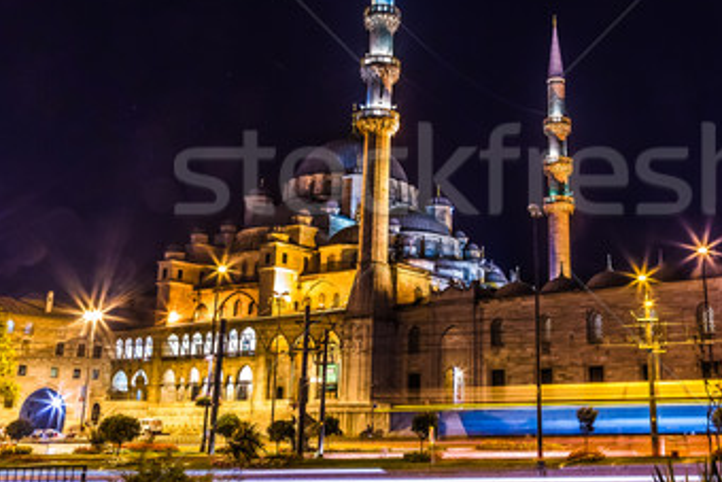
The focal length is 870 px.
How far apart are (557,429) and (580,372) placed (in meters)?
6.74

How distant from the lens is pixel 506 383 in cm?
4767

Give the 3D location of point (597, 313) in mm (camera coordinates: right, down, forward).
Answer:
(12560, 3862, 45632)

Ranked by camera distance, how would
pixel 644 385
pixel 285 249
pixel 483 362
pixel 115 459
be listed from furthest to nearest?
pixel 285 249
pixel 483 362
pixel 644 385
pixel 115 459

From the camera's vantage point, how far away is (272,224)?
70.7 metres

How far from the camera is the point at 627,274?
45128mm

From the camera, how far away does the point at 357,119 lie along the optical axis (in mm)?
49813

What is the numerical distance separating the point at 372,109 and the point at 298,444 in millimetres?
26112

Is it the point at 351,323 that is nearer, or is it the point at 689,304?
the point at 689,304

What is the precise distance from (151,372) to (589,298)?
108 ft

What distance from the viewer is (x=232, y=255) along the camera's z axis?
70.6 meters

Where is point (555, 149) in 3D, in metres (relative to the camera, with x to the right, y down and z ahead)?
(12.62, -5.90, 55.52)

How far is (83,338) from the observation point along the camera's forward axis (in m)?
71.0

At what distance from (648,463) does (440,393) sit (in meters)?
27.6

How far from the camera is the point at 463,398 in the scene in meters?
47.7

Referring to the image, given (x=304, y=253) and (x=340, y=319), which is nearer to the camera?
(x=340, y=319)

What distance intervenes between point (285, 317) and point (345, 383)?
819cm

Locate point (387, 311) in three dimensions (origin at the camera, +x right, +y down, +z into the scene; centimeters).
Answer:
(161, 402, 5107)

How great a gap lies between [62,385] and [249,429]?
4783cm

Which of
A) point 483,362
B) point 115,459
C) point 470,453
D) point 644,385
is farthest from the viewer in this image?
point 483,362

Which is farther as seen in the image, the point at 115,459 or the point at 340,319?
the point at 340,319

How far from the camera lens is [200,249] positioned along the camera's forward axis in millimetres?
73576

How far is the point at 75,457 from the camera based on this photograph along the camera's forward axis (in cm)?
2791
